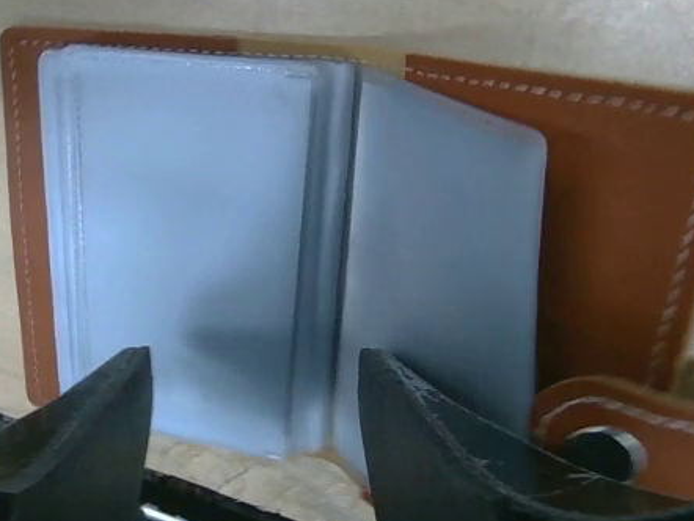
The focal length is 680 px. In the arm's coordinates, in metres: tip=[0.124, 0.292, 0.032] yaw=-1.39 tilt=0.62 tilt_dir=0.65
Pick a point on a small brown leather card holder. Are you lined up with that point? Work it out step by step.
Small brown leather card holder: pixel (644, 142)
Where the gripper would land if lowered straight down: (265, 358)
Gap right in the picture ≈ 0.074 m
Gap up in the picture ≈ 0.050 m
Picture right, in the arm's axes = (cos(yaw), sin(yaw)) = (cos(-1.39), sin(-1.39)) = (0.180, -0.984)
Picture up, in the arm's axes = (-sin(yaw), cos(yaw)) = (0.984, 0.180)
Move = gap right · picture right + gap up · picture up = 0.074 · (0.180, -0.984) + 0.050 · (0.984, 0.180) = (0.063, -0.064) m
Target = tip + move = (0.124, 0.292) + (0.063, -0.064) = (0.187, 0.228) m
Distance to move = √(0.063² + (-0.064)²) = 0.090 m
Lined up (within 0.02 m)? 0.090 ≥ 0.02, so no
